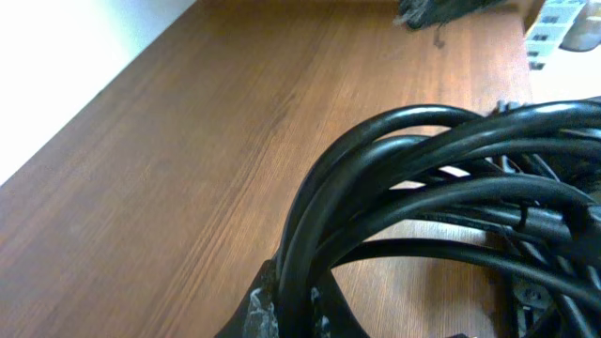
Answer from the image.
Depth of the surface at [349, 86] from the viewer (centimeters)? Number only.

54.8

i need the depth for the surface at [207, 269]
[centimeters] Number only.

37.1

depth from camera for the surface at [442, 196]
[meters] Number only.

0.086

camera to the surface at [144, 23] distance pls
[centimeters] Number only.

72.0

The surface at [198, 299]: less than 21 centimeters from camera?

no

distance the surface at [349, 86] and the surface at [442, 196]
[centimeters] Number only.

49.0

